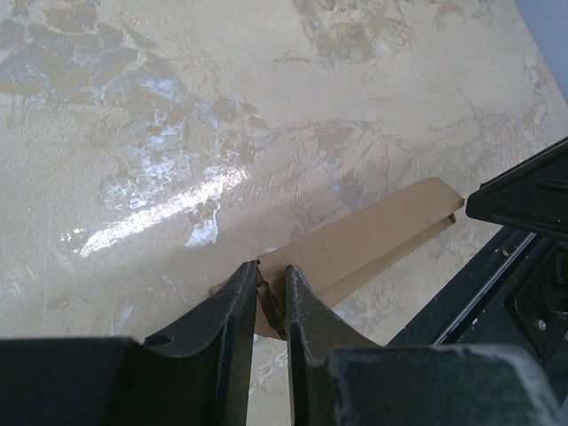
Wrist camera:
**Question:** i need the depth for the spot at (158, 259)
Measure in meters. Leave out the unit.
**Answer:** 0.205

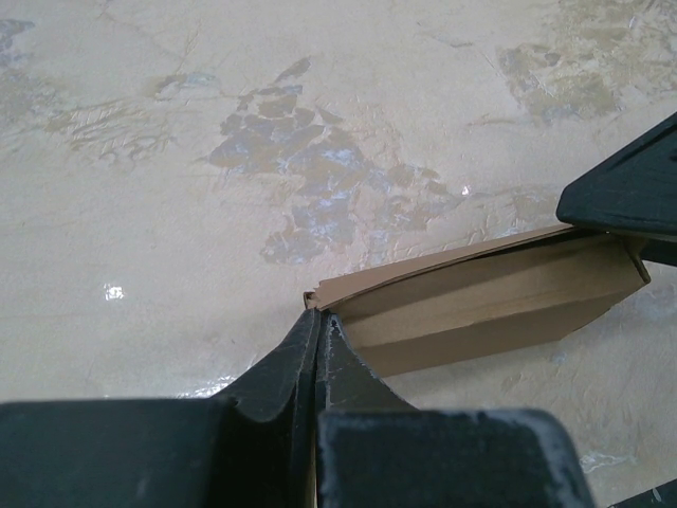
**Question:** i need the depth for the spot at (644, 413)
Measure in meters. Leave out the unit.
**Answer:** 0.215

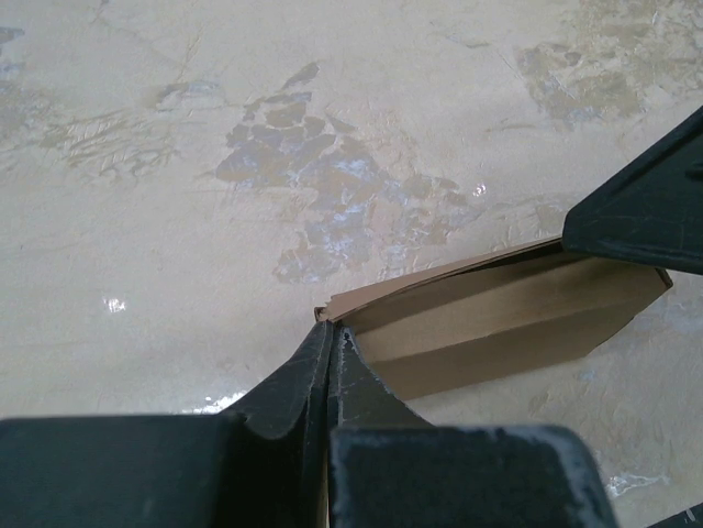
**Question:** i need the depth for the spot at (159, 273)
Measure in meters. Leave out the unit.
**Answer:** 0.253

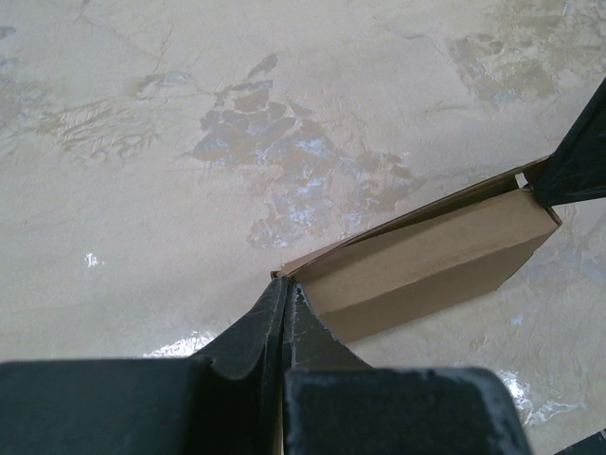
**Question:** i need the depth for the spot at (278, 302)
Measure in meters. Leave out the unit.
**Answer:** 0.118

